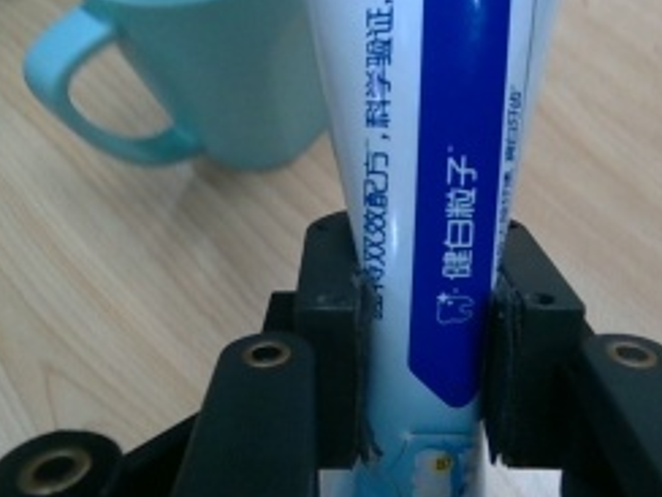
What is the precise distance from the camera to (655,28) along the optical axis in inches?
10.34

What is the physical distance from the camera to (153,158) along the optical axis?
227 millimetres

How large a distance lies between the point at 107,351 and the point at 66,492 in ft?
0.604

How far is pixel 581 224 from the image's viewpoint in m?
0.227

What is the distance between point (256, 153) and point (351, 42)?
174 millimetres

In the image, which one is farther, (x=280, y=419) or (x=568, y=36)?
(x=568, y=36)

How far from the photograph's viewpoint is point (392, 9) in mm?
66

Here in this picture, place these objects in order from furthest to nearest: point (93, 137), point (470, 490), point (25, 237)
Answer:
1. point (25, 237)
2. point (93, 137)
3. point (470, 490)

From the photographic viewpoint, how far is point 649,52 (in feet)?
0.843

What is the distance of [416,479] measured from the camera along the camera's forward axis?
87 mm

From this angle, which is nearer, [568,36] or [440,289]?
[440,289]

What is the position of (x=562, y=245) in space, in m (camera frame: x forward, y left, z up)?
(0.224, -0.090, 0.001)

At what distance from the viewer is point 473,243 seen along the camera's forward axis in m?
0.075

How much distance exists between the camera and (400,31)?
6.7cm

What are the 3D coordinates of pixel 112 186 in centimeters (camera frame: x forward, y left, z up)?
(26.1, 9.5, 2.7)

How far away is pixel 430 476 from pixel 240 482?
43 mm

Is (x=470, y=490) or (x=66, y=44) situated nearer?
(x=470, y=490)

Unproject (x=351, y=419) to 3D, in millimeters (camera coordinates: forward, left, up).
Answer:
(80, -3, -23)

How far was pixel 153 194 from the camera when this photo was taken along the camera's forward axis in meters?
0.257

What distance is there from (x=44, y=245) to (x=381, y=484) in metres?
0.211

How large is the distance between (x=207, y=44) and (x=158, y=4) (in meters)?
0.019

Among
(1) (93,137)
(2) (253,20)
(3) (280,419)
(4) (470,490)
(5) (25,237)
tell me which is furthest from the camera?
(5) (25,237)

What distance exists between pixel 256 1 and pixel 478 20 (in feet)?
0.378
